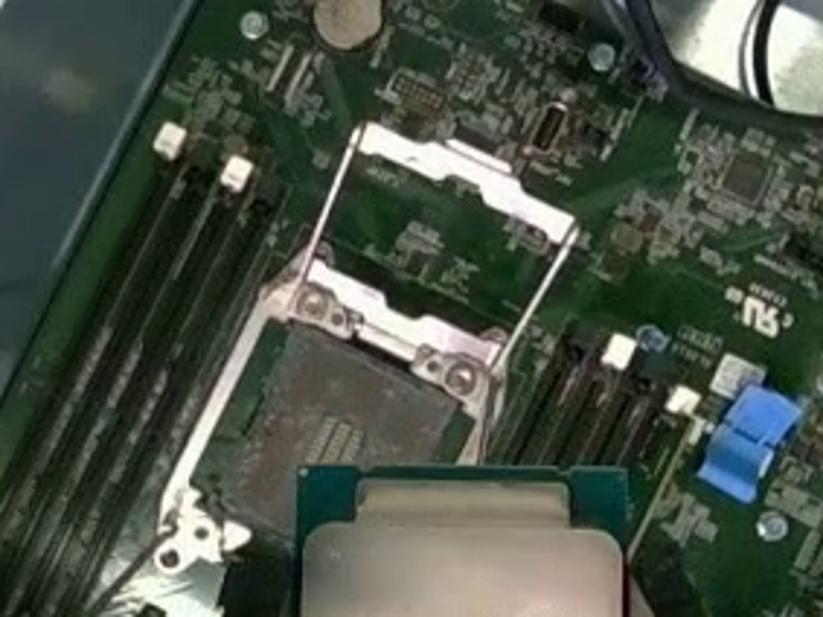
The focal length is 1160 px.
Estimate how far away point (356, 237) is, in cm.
33.0
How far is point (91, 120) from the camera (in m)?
0.29
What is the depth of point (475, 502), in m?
0.16
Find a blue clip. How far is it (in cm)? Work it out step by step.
Pixel: (763, 417)
Opposite edges: (721, 492), (772, 394)
Apparent size = sqrt((772 - 721)^2 + (492 - 394)^2) = 110 px
Real size: about 3.0 cm
Depth = focal length * real size / apparent size = 1160 * 3.0 / 110 = 31.6 cm
